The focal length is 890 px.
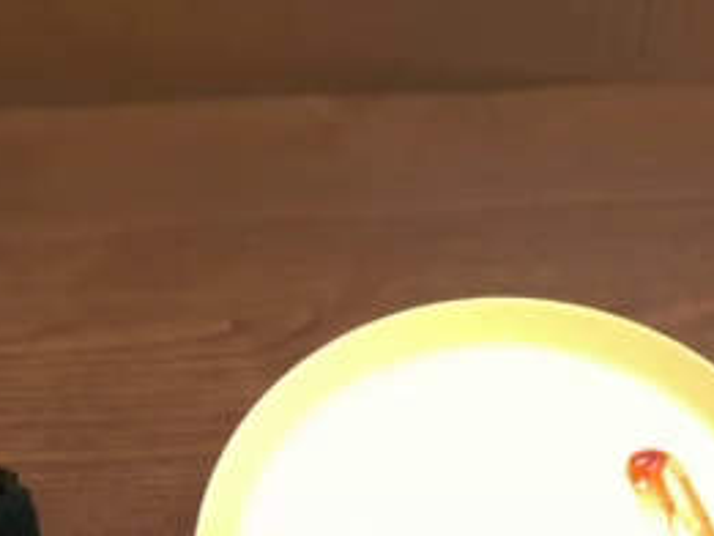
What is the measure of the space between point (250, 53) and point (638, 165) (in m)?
0.289

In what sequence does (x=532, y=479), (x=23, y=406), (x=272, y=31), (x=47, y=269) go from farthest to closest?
(x=272, y=31) → (x=47, y=269) → (x=23, y=406) → (x=532, y=479)

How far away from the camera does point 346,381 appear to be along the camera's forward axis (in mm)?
317

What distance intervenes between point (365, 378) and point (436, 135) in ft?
0.917

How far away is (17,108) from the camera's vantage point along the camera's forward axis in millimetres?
649

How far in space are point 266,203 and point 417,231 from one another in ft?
0.302

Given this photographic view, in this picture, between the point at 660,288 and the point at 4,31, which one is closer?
the point at 660,288

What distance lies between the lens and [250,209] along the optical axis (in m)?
0.502

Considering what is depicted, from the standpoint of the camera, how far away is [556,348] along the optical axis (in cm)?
32.3

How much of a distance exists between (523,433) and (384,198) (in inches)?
8.59

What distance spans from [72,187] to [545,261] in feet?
0.930

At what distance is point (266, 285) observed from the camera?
1.438 feet

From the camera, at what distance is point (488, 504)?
0.972 ft

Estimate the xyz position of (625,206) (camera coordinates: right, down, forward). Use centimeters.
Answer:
(14.7, -3.3, 47.1)

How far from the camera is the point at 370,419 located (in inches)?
12.38

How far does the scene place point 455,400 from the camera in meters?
0.319

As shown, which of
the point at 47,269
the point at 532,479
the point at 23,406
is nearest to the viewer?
the point at 532,479

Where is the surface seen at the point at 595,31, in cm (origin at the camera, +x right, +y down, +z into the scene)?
(16.7, -16.6, 59.9)

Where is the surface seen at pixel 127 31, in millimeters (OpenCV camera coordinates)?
(-160, -168, 638)

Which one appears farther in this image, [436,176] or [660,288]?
[436,176]

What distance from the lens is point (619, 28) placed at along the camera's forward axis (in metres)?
0.596

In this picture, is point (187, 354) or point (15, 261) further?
point (15, 261)

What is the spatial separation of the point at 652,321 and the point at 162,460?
0.697ft
